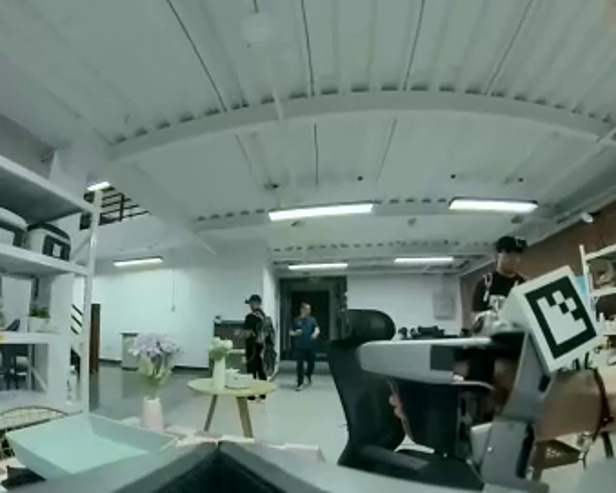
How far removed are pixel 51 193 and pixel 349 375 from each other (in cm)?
182.6

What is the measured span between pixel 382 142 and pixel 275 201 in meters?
1.637

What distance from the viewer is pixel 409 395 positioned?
7.83 inches

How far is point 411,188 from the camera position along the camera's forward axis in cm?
390.7

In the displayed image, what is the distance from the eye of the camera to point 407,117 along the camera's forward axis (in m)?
2.613

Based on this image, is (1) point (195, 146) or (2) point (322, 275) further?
(2) point (322, 275)

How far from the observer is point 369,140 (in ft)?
9.611

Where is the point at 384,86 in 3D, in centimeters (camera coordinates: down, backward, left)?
(-129.7, -225.9, -66.5)

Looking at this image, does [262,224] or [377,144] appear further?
[262,224]

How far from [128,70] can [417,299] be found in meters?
5.698

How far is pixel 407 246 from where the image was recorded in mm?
5533

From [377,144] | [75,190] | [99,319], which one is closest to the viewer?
[75,190]

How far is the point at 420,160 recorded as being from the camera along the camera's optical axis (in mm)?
3308

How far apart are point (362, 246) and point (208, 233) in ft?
9.399

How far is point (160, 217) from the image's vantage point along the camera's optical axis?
3.294m

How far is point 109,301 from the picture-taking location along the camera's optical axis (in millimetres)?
4231

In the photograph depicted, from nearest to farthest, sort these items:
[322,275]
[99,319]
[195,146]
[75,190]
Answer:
[75,190] → [195,146] → [99,319] → [322,275]

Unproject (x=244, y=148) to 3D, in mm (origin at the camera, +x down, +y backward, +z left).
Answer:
(-1017, -2775, 600)

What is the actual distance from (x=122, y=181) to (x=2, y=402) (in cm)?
239.8

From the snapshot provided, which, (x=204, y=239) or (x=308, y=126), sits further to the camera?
(x=204, y=239)

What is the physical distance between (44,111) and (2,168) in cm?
113.0

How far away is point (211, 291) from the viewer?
451.0 centimetres

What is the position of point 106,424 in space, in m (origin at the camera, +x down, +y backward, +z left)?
(0.276, -0.289, 0.304)
